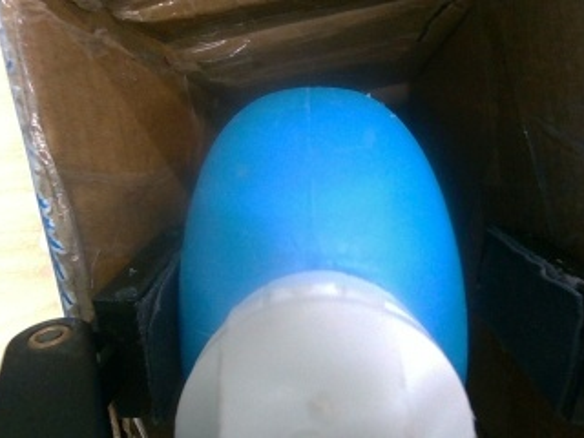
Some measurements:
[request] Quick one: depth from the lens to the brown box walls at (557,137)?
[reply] 8.3 centimeters
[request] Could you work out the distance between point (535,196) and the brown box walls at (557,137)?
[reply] 1.4 centimeters
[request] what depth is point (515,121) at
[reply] 9.8 centimeters
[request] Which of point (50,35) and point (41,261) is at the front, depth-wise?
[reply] Point (50,35)
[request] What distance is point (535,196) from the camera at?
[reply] 8.1 centimeters
